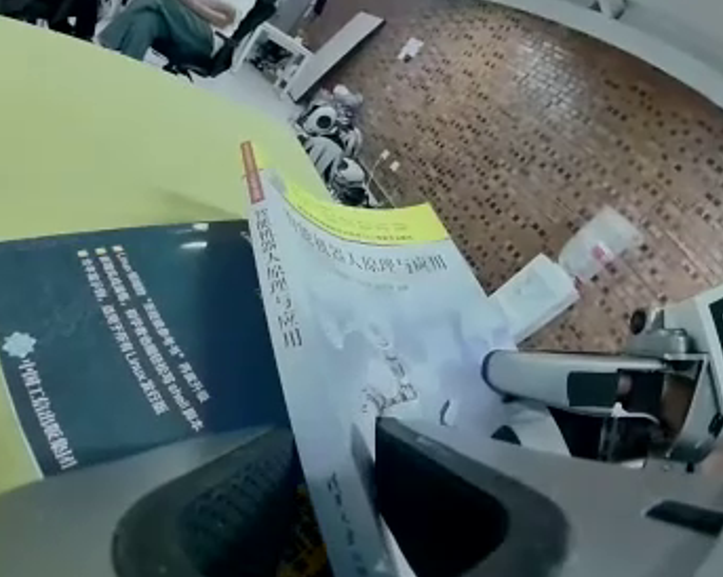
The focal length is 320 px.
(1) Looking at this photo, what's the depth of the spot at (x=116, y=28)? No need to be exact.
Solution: 1.1 m
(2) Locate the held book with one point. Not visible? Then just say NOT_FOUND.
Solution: (x=108, y=333)
